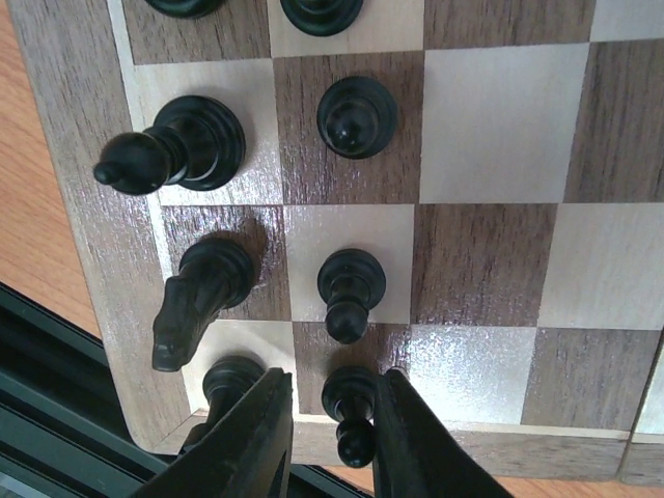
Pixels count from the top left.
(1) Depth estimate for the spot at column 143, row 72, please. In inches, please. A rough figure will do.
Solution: 3 inches
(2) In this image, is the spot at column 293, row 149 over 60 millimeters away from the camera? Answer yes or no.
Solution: yes
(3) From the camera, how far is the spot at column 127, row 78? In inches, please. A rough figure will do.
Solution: 3 inches
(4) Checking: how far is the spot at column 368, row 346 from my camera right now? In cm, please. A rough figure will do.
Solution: 10 centimeters
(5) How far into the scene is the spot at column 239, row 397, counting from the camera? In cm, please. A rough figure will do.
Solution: 10 centimeters
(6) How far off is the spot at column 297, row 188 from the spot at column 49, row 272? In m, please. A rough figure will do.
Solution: 0.10 meters
